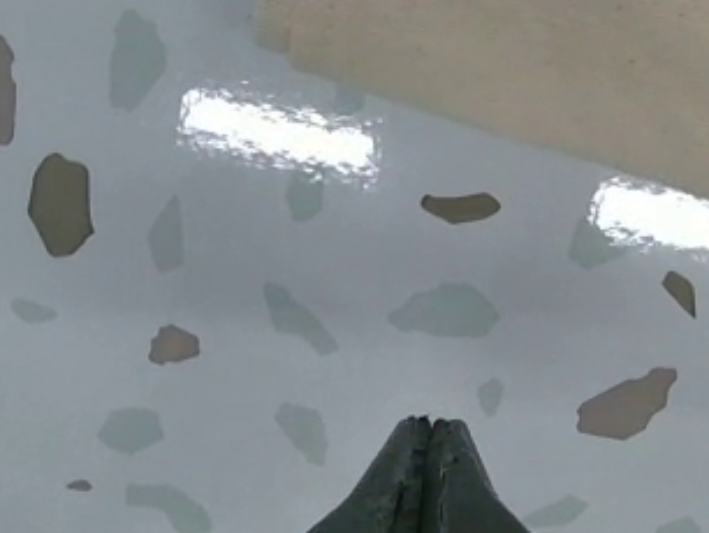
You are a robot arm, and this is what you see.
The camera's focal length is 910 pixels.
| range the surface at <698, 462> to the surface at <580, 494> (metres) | 0.026 |
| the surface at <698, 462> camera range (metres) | 0.177 |
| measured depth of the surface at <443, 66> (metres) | 0.154 |
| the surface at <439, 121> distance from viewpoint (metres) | 0.159 |
